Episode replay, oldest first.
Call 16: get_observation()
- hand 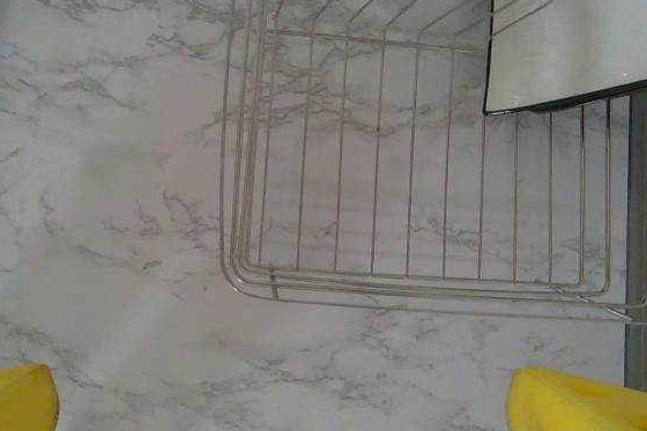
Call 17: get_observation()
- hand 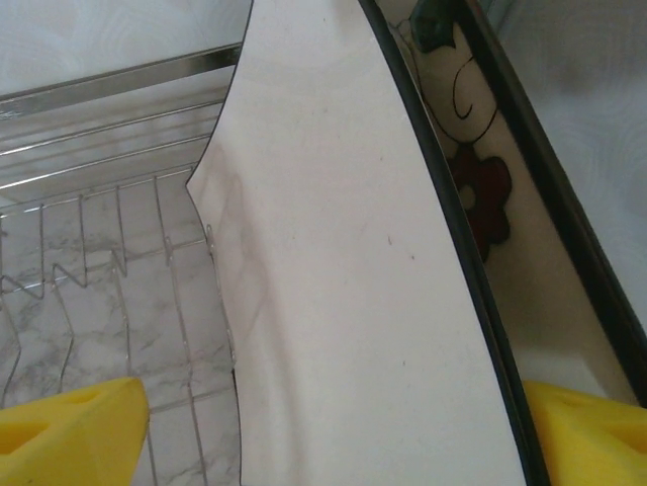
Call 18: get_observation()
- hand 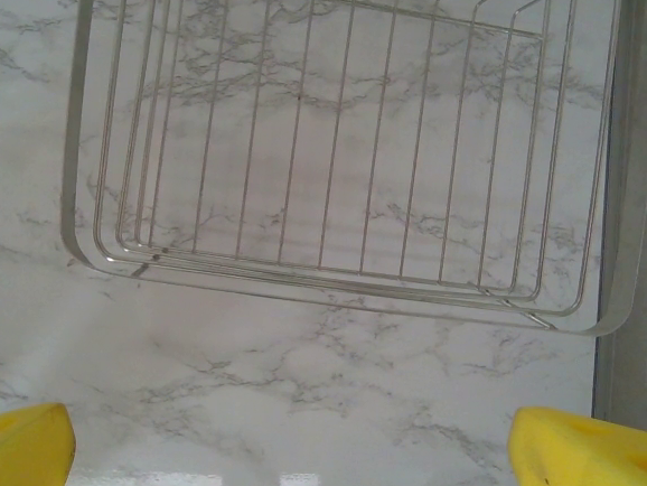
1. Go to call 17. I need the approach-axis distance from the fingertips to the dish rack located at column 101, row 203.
It's 24.5 cm.
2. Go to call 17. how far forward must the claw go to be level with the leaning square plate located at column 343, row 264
Close to 5.9 cm.
